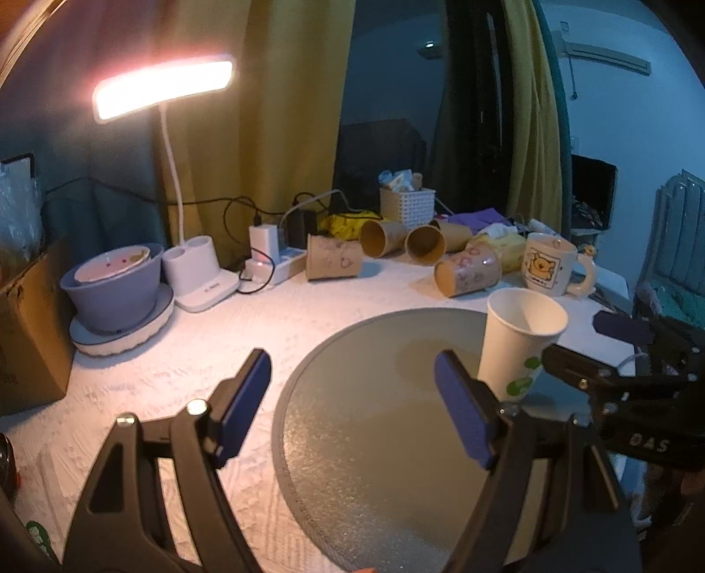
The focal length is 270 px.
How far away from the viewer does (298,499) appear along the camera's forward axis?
128 mm

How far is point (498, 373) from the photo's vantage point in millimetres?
183

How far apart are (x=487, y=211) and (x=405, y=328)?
0.542 m

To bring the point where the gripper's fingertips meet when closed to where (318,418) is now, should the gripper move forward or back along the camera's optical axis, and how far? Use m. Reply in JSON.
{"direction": "forward", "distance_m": 0.060}

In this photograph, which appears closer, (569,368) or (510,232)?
(569,368)

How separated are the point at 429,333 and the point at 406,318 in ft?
0.124

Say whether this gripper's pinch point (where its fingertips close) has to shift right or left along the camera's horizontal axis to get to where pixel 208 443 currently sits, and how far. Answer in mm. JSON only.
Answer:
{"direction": "left", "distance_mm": 42}

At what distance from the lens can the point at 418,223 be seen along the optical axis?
57.1 cm

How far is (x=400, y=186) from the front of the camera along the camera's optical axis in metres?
0.549

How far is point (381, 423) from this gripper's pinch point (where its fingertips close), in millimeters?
94

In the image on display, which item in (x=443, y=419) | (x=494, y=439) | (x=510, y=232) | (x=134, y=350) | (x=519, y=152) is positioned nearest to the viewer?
(x=494, y=439)

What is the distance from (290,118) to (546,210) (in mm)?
1110

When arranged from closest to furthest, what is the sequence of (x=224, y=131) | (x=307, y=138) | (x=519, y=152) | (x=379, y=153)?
1. (x=224, y=131)
2. (x=307, y=138)
3. (x=379, y=153)
4. (x=519, y=152)

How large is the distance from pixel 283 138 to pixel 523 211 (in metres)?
1.051

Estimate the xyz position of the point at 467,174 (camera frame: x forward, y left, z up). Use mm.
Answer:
(1078, -535, 508)

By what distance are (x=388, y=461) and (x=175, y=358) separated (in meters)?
0.236

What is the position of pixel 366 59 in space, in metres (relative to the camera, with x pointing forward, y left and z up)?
(0.614, -0.051, 0.693)

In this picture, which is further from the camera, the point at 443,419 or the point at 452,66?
the point at 452,66

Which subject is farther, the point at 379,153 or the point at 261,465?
the point at 379,153

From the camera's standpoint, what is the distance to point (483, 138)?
0.938 metres

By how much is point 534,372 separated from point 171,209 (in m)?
0.468

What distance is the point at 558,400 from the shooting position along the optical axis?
179mm

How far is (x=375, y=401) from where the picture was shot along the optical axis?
0.207 m

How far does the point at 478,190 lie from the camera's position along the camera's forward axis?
1.039 m

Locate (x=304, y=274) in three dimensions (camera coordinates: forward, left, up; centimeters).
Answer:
(44.5, 7.6, 1.8)

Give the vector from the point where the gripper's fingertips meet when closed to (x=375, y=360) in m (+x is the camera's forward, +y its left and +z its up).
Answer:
(0.123, -0.024, -0.038)

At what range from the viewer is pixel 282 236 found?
460mm
